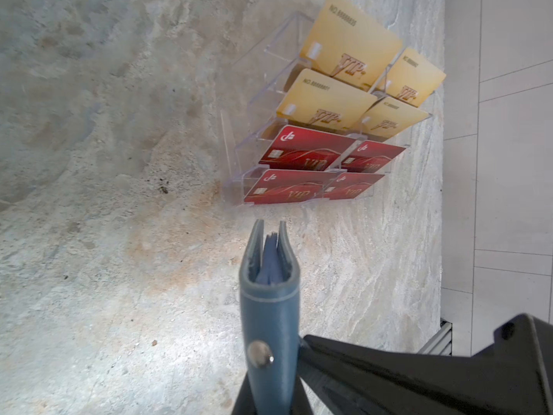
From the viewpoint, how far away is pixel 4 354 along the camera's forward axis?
0.136 metres

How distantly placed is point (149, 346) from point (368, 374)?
0.166 meters

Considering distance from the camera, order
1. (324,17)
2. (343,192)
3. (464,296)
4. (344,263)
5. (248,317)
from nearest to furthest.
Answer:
(248,317) → (324,17) → (343,192) → (344,263) → (464,296)

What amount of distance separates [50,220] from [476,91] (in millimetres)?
758

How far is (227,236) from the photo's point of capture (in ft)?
0.760

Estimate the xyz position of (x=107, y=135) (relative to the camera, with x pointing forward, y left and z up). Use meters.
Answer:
(0.175, 0.113, 0.044)

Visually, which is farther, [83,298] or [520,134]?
[520,134]

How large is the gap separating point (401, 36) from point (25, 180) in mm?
522

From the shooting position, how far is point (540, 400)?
7.6 centimetres

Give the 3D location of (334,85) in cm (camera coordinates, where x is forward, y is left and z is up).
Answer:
(18.5, -3.9, 7.6)

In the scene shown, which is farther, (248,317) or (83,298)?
(83,298)

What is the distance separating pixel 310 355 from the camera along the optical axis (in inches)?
4.02

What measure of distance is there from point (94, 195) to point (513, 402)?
0.222 metres

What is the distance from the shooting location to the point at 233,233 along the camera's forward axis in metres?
0.235

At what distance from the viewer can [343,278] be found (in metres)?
0.347

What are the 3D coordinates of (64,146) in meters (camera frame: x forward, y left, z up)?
(0.160, 0.130, 0.035)

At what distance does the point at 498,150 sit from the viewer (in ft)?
1.863

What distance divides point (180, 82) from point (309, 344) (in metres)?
0.197

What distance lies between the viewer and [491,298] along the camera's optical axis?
1.906ft

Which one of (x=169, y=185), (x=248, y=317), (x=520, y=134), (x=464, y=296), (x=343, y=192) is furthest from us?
(x=464, y=296)

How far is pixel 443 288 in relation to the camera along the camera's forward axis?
0.643 m

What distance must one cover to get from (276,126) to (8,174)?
0.159m

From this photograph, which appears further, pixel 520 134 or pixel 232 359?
pixel 520 134
